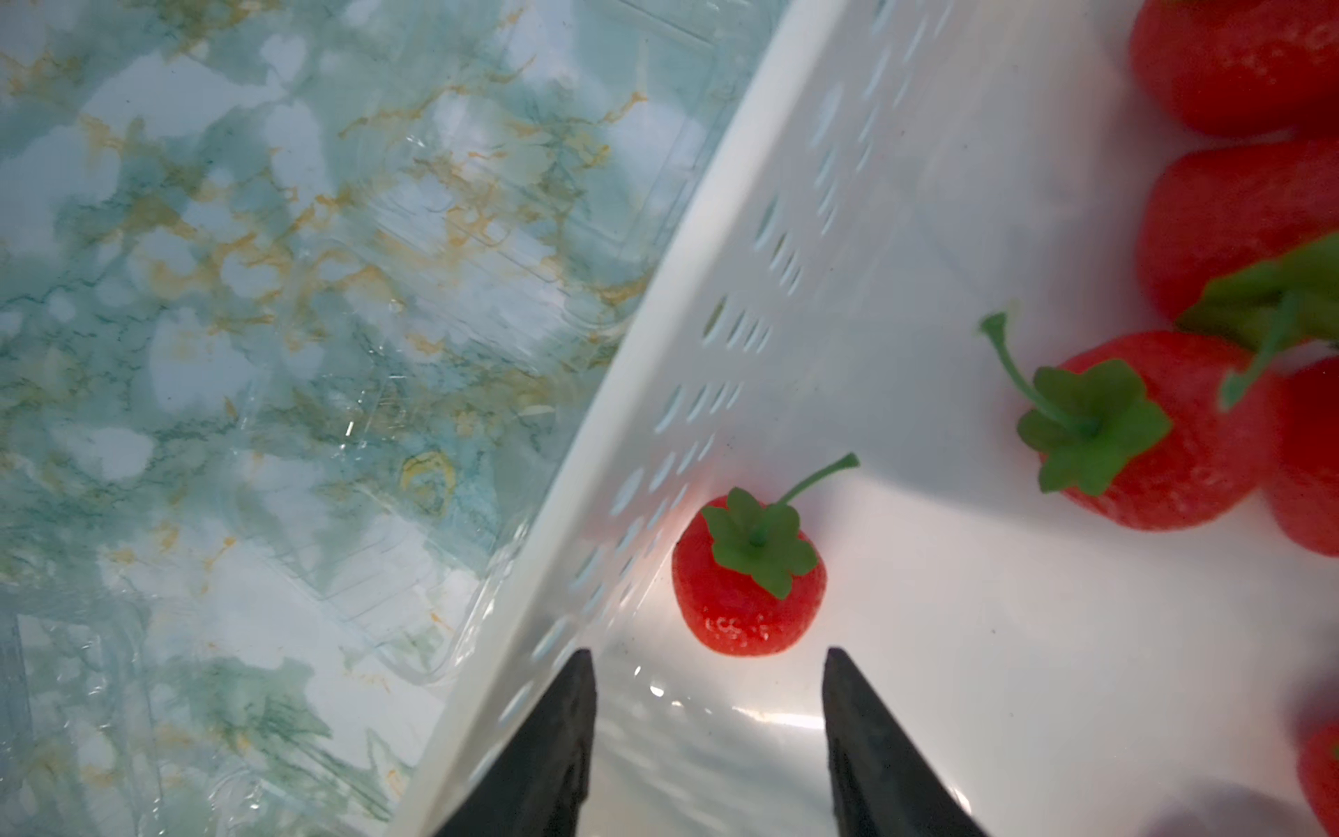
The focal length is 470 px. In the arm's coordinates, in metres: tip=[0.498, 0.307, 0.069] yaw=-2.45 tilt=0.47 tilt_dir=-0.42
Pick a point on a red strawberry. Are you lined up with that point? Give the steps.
Red strawberry: pixel (1155, 434)
Spot straight below the gripper: (714, 630)
Gap right in the image ≈ 0.085 m
Gap up in the image ≈ 0.048 m
Image right, in the arm's axes = (cos(yaw), sin(yaw)) = (cos(-2.45), sin(-2.45)) = (-0.770, -0.638)
Image up, in the arm's axes = (-sin(yaw), cos(yaw)) = (0.638, -0.770)
Move = gap right * image right + gap up * image up = 0.085 * (-0.770, -0.638) + 0.048 * (0.638, -0.770) = (-0.035, -0.091) m
Target = tip + move = (0.498, 0.307) + (-0.035, -0.091) = (0.463, 0.216) m
Length of the move = sqrt((-0.035)^2 + (-0.091)^2) = 0.097 m
Lined up (within 0.02 m)? 0.097 >= 0.02, so no
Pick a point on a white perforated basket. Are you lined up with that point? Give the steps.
White perforated basket: pixel (1095, 667)
Spot straight below the gripper: (714, 630)
Gap right in the image ≈ 0.096 m
Gap up in the image ≈ -0.013 m
Image right, in the arm's axes = (cos(yaw), sin(yaw)) = (cos(-2.45), sin(-2.45)) = (-0.770, -0.638)
Image up, in the arm's axes = (-sin(yaw), cos(yaw)) = (0.638, -0.770)
Move = gap right * image right + gap up * image up = 0.096 * (-0.770, -0.638) + (-0.013) * (0.638, -0.770) = (-0.082, -0.051) m
Target = tip + move = (0.498, 0.307) + (-0.082, -0.051) = (0.416, 0.256) m
Length of the move = sqrt((-0.082)^2 + (-0.051)^2) = 0.097 m
Lined up (within 0.02 m)? 0.097 >= 0.02, so no
